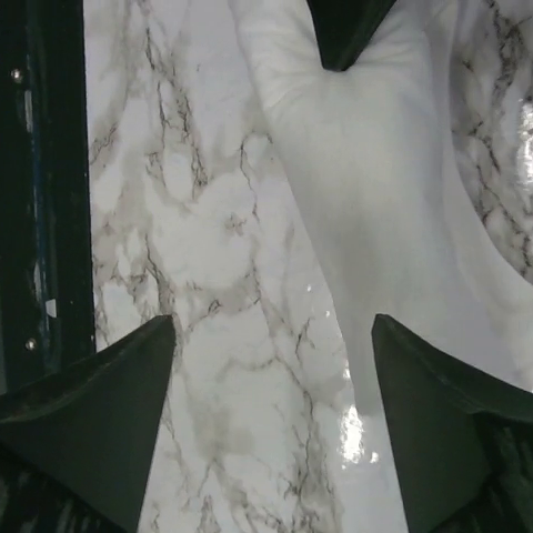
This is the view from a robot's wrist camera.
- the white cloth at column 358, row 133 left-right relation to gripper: right
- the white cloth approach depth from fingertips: 3.9 in
